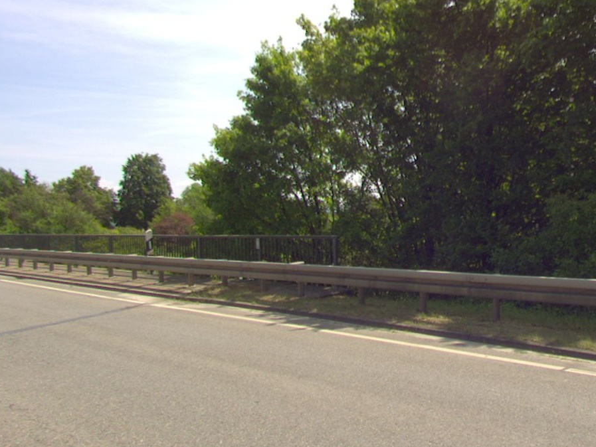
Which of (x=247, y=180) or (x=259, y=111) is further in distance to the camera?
(x=247, y=180)

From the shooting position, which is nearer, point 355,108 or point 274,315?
point 274,315

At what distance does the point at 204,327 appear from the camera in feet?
36.4

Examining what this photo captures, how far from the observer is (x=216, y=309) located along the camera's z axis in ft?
42.2

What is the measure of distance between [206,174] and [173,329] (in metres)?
10.0

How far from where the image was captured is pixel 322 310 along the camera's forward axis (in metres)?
12.0

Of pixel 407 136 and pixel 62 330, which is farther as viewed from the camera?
pixel 407 136

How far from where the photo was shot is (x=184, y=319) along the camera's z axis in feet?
41.5

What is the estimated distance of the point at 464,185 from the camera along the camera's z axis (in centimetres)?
1381

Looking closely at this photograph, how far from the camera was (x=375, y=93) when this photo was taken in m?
13.6

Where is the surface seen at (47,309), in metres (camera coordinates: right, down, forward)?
(-5.17, 1.76, 15.09)

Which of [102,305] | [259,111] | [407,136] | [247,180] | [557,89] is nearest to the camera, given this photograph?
[557,89]

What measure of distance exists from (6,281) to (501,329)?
18.5 m

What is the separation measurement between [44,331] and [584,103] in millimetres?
9835

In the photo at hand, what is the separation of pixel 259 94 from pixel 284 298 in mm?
6406

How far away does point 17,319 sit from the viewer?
13427 mm

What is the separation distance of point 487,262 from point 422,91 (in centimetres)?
514

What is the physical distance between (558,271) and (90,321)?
8.59m

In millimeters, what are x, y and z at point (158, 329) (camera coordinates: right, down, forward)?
(-2188, 1663, 11236)

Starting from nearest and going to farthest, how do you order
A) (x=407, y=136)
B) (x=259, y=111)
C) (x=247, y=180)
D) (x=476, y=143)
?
1. (x=476, y=143)
2. (x=407, y=136)
3. (x=259, y=111)
4. (x=247, y=180)

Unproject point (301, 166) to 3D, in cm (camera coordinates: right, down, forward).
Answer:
(14, -146, 1762)

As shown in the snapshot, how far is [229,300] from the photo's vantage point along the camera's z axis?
13.7m

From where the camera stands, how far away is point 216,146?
19.9m
